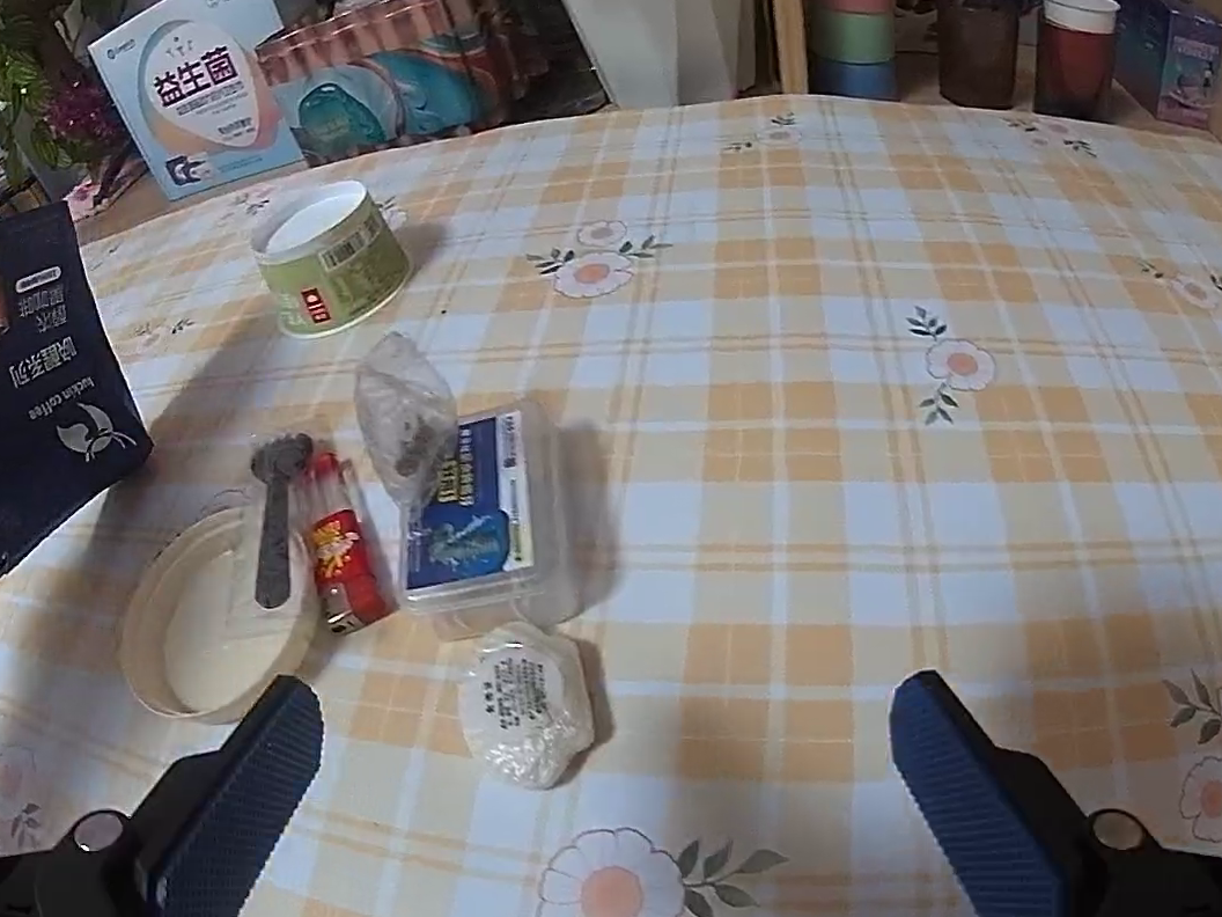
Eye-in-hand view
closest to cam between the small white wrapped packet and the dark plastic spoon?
small white wrapped packet
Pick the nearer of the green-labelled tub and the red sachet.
red sachet
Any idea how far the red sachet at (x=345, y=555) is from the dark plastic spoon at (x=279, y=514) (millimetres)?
32
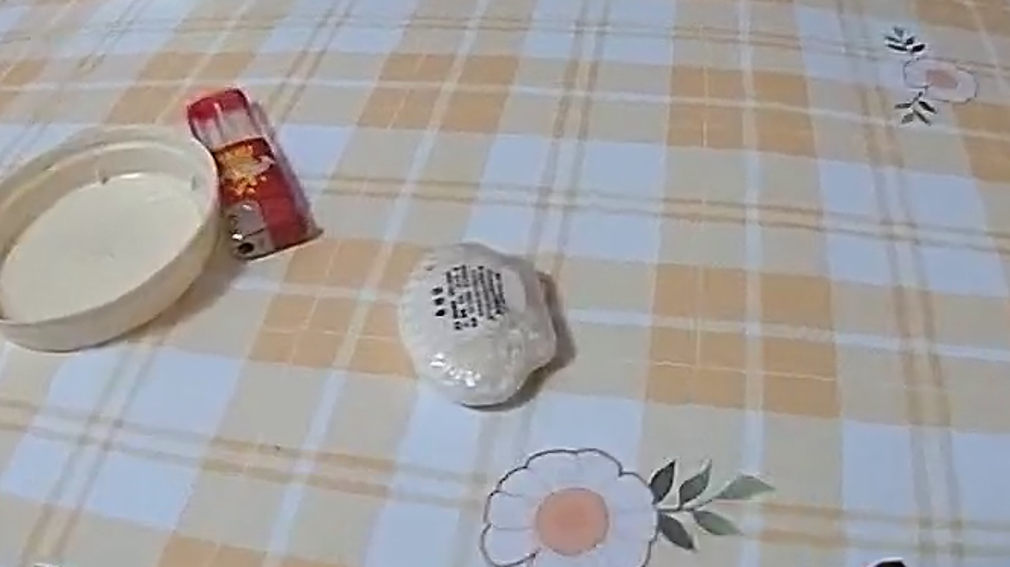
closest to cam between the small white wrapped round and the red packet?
small white wrapped round
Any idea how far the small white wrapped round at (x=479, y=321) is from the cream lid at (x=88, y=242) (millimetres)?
142
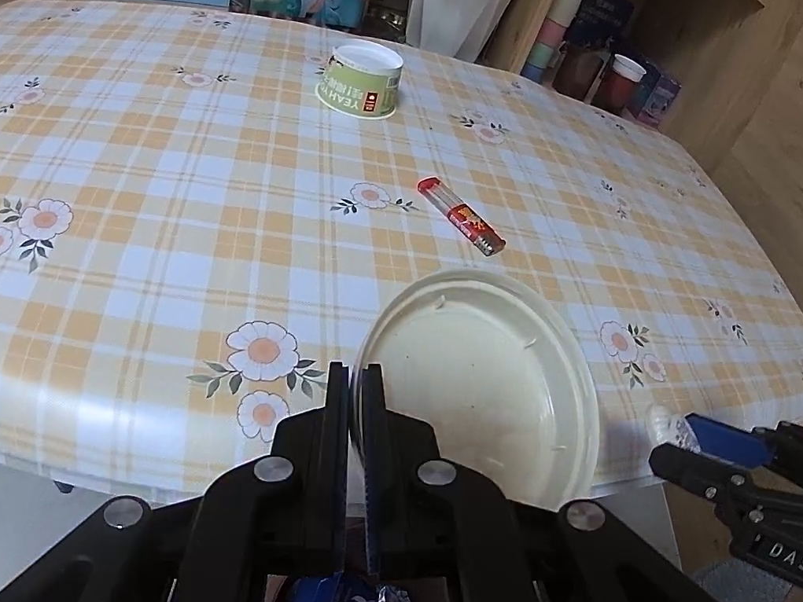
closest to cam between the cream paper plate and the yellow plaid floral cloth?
cream paper plate
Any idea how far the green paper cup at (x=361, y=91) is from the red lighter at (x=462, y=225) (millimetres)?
170
